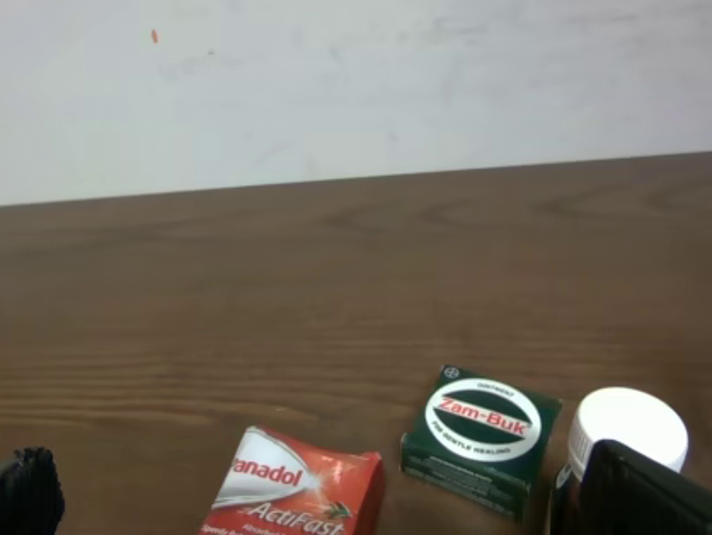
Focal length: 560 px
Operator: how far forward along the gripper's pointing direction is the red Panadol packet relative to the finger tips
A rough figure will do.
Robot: The red Panadol packet: 90 mm.
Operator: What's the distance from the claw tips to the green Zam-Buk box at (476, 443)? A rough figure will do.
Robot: I estimate 195 mm.
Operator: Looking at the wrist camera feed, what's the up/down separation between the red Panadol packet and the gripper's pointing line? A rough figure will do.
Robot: Looks like 120 mm down.
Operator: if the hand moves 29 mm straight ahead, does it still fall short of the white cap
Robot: yes
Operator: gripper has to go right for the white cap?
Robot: yes
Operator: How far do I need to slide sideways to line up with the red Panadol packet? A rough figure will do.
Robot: I'd say 5 mm to the left.
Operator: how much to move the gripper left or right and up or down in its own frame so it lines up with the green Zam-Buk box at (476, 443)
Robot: It's 83 mm to the right and 116 mm down in the gripper's frame.
